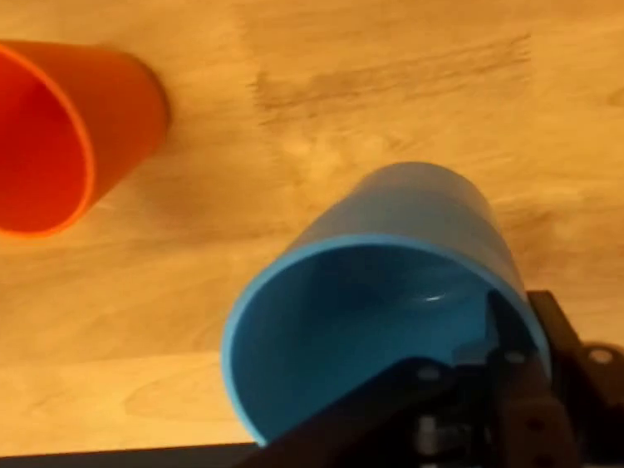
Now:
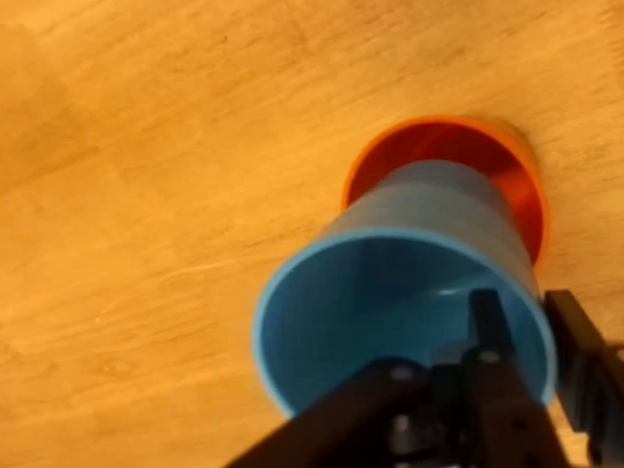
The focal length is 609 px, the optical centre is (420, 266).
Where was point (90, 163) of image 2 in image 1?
out of view
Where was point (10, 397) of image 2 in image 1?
out of view
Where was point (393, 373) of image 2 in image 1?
on the gripper
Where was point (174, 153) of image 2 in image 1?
out of view
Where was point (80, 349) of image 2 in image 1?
out of view
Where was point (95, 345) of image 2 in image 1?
out of view
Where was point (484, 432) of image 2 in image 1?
on the gripper
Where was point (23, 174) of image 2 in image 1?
out of view
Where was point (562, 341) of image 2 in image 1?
on the gripper
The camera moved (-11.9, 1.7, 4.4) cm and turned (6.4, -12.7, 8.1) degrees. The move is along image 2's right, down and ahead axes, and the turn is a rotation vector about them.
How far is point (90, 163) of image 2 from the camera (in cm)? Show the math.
Match in image 1: out of view, so can't triangulate
Depth by eye ≈ 36.0 cm
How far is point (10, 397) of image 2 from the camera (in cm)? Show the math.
Match in image 1: out of view, so can't triangulate
Depth by eye ≈ 45.7 cm
